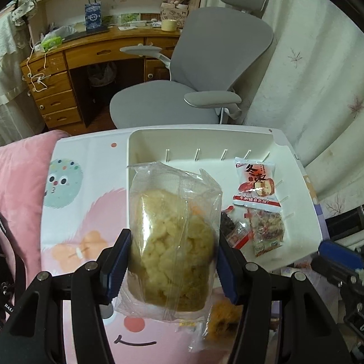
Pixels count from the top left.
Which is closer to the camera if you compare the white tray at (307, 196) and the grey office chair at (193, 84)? the white tray
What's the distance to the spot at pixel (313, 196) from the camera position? approximately 373 millimetres
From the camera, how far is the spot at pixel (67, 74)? approximately 746 millimetres
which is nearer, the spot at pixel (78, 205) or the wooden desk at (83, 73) the spot at pixel (78, 205)
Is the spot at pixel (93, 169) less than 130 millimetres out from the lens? no
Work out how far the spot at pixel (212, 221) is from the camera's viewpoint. approximately 101 millimetres
